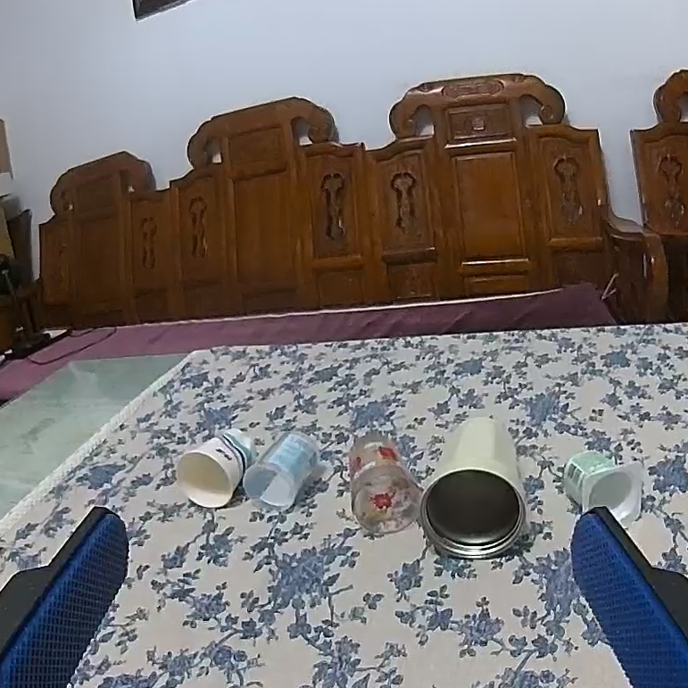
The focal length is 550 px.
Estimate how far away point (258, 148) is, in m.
1.679
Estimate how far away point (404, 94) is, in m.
1.532
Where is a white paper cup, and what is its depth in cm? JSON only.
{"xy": [211, 470], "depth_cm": 57.3}
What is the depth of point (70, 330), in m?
1.964
